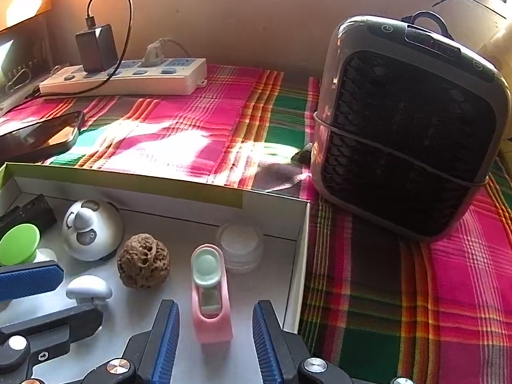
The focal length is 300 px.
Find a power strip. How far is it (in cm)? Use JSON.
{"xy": [179, 75], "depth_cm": 31.3}
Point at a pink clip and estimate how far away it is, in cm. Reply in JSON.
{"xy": [211, 310], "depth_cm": 13.7}
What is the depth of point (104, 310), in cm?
15.9
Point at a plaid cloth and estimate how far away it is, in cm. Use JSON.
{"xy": [462, 314], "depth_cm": 14.0}
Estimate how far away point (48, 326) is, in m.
0.109
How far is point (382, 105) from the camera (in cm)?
13.0
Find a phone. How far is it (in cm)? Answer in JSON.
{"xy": [33, 143], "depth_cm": 26.7}
